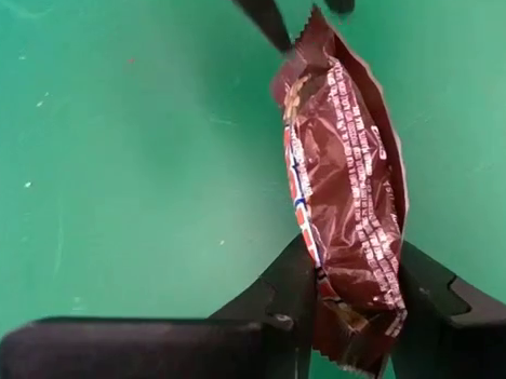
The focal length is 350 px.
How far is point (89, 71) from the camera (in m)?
0.14
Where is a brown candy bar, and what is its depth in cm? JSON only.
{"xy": [343, 175], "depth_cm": 8.6}
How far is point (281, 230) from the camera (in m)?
0.12
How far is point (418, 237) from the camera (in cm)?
11.3
